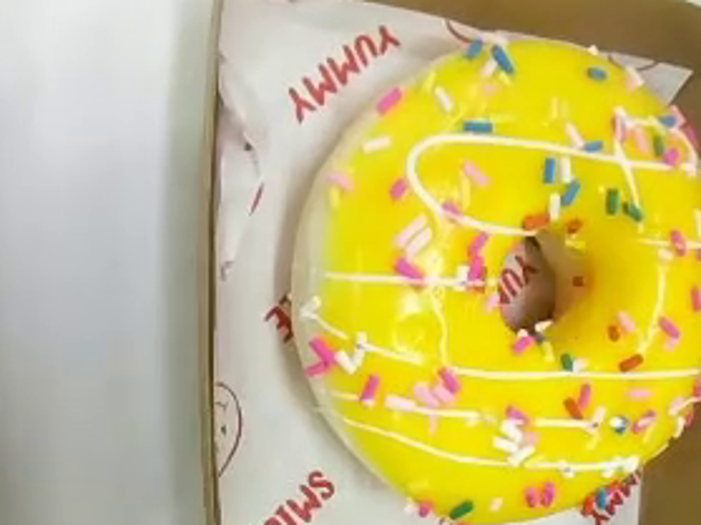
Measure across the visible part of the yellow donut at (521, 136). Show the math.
Physical span: about 8.5 cm
Edge pixels: (392, 90), (632, 470)
Span in the image = sqrt((632 - 392)^2 + (470 - 90)^2) = 449 px
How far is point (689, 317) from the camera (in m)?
0.171
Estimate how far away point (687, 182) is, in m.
0.167
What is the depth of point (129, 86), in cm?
15.2
